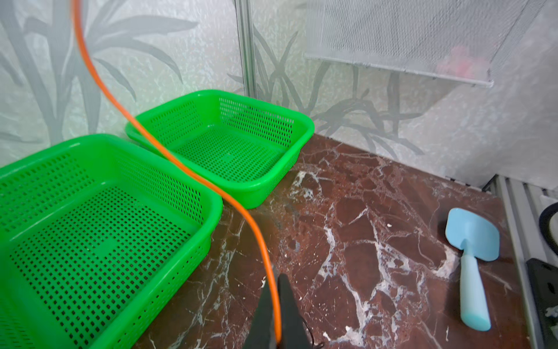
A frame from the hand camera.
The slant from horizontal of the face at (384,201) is 0 degrees.
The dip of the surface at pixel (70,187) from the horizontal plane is 77 degrees.
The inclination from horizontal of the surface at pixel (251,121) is 78 degrees.
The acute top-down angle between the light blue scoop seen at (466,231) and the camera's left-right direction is 53 degrees.
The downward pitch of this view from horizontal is 42 degrees.
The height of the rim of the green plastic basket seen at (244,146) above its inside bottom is 91mm.
